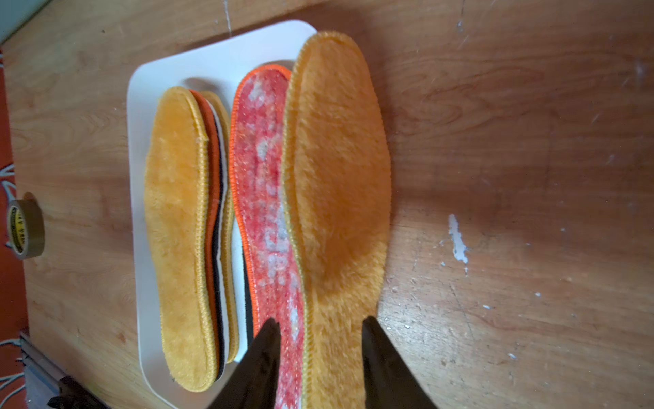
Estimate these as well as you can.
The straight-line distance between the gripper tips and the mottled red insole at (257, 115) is 129 millimeters.
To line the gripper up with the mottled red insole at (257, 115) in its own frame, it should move 44 millimeters to the left and 65 millimeters up.
